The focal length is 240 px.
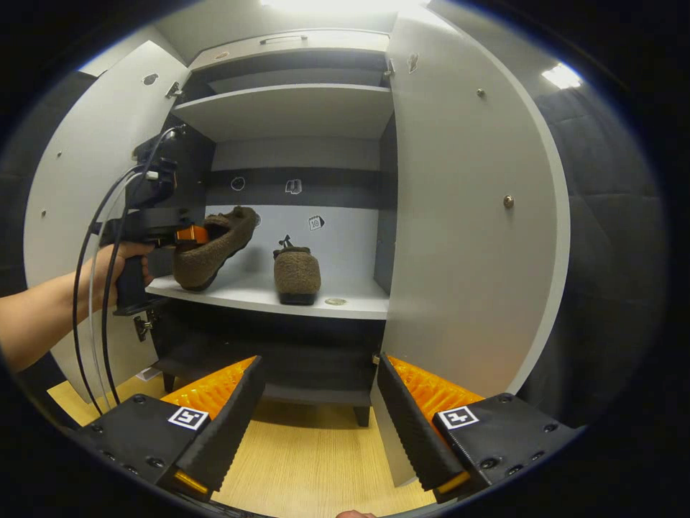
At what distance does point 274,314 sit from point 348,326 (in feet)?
0.709

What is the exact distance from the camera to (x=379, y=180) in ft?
1.951

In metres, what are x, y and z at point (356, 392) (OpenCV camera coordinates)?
(0.029, 0.279, 0.363)

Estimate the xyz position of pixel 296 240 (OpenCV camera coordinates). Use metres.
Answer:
(-0.130, -0.056, 0.611)

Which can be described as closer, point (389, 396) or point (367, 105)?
point (389, 396)

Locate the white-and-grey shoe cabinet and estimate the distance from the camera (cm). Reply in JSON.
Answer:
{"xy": [292, 108], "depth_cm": 40.8}

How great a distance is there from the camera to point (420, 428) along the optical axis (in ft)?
0.211

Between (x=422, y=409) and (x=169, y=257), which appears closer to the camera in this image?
(x=422, y=409)

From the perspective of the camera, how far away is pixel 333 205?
60.4 cm

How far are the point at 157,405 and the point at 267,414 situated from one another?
1.497 ft

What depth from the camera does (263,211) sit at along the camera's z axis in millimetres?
594

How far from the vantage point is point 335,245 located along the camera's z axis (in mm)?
620

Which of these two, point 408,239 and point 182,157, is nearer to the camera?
point 408,239

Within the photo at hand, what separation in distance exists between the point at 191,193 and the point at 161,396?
59.3cm

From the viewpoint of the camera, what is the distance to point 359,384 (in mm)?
391

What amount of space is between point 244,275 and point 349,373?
0.379m

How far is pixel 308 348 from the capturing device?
524 millimetres

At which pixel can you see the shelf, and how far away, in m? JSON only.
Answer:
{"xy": [263, 295], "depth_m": 0.391}

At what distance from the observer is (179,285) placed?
376 millimetres
